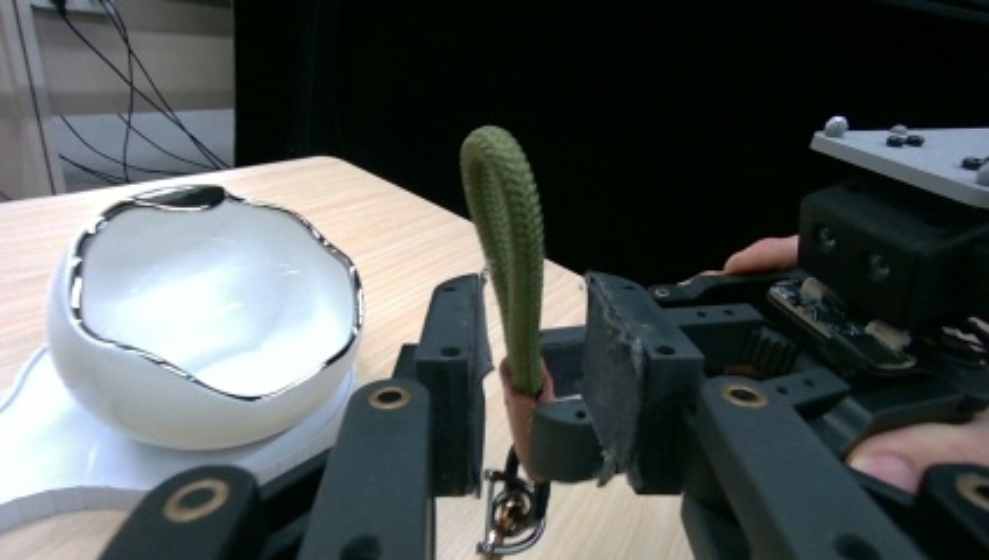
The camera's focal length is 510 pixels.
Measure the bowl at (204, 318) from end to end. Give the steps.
Real span ~ 12.4 cm
Opposite edges: (205, 185), (205, 449)
Span in pixels = 449 - 185 = 264 px
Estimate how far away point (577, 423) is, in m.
0.123
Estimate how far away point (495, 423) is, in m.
0.324
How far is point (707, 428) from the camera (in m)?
0.066
